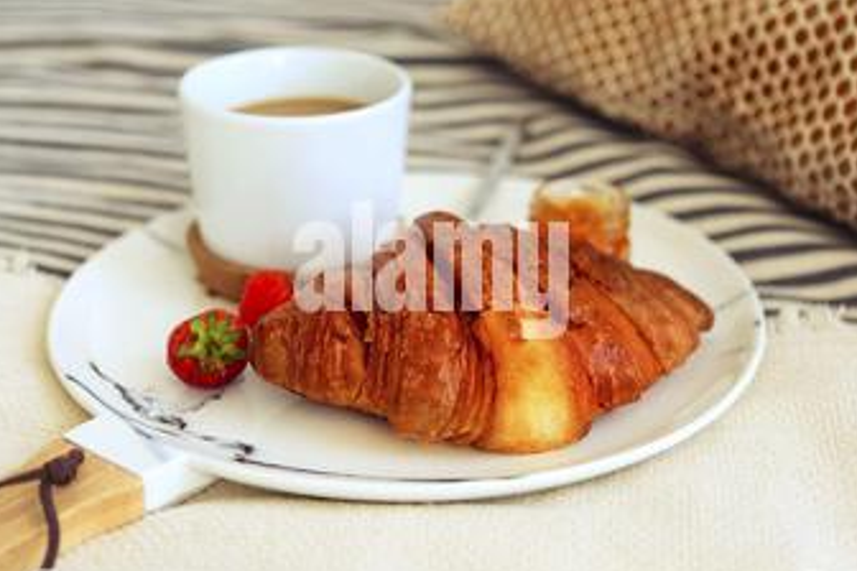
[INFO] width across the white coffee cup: 3.2 inches
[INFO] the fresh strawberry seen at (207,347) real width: 1.1 inches
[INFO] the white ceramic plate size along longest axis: 9.5 inches
